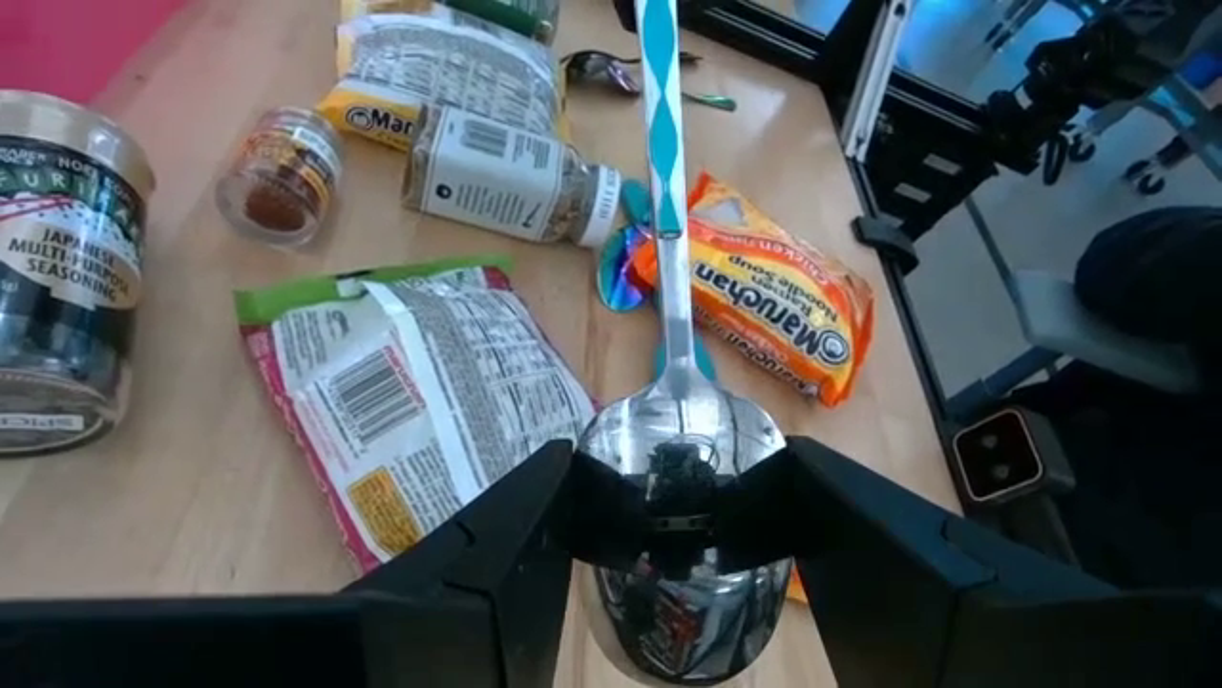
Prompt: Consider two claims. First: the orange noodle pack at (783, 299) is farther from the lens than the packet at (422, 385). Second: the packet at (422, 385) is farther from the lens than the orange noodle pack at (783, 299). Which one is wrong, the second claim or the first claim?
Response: The second claim

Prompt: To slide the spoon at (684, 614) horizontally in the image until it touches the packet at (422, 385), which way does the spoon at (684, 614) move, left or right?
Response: Left

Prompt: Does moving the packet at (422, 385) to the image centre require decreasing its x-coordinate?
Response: No

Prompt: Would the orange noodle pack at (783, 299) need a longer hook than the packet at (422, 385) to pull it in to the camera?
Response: Yes

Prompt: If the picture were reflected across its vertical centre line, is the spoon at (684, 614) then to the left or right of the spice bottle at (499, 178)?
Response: Left

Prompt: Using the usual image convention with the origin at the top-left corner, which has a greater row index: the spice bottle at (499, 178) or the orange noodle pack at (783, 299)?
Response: The orange noodle pack

